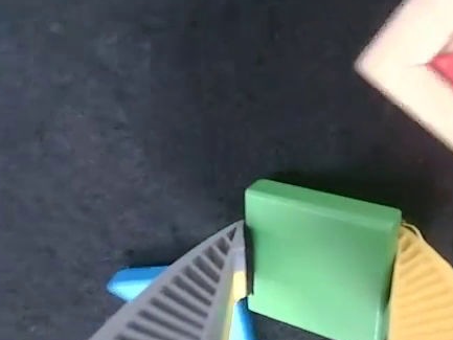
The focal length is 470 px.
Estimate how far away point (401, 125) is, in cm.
10.4
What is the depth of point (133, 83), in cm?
10.5
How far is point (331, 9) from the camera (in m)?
0.10
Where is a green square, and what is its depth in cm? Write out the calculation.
Position in the image: (322, 263)
Opposite edges: (251, 251), (390, 282)
Size in the image = √((390 - 251)² + (282 - 251)²) = 142 px
Physical size ≈ 3.3 cm
Depth = focal length × physical size / size in the image = 470 × 3.3 / 142 = 10.9 cm
